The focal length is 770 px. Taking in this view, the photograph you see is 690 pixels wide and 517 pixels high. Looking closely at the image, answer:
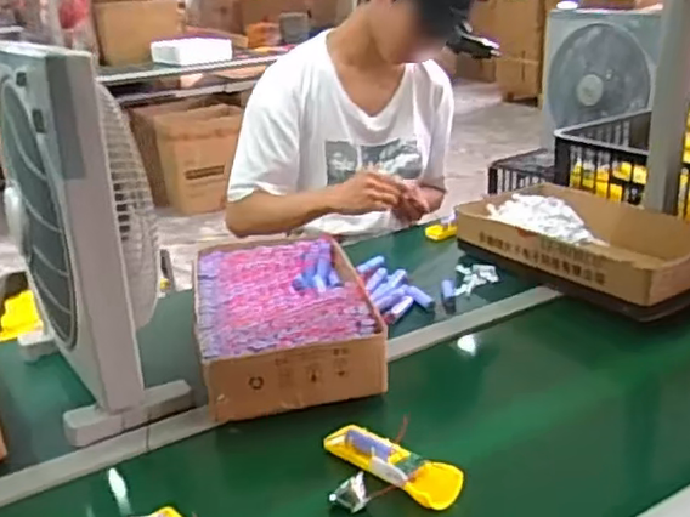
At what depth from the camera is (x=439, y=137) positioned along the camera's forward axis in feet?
5.39

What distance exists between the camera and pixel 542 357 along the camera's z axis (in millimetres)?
1158

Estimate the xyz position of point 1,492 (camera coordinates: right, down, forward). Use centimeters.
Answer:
(-36.2, 24.8, 82.3)

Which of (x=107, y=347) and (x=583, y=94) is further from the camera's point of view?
(x=583, y=94)

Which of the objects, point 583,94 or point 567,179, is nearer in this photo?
point 567,179

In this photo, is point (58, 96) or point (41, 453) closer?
point (58, 96)

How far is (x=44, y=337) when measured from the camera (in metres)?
1.11

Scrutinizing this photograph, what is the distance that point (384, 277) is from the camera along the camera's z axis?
1.21m

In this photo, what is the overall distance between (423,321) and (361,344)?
10.04 inches

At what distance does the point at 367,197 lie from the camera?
1.40 meters

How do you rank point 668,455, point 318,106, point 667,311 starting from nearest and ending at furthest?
1. point 667,311
2. point 668,455
3. point 318,106

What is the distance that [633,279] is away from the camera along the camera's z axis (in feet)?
3.31

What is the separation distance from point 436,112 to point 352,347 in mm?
858

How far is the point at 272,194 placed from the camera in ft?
5.05

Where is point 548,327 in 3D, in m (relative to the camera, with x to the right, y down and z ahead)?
(0.312, 0.105, 1.161)

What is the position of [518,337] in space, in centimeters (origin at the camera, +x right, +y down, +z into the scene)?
(27.3, 12.5, 119.5)

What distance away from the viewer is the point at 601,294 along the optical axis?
1080mm

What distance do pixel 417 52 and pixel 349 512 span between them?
0.97m

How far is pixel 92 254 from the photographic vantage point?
32.19 inches

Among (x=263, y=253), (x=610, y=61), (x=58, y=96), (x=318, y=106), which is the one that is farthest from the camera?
(x=610, y=61)

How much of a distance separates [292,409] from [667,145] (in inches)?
28.63

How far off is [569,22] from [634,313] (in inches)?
45.90

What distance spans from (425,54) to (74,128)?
0.86 metres
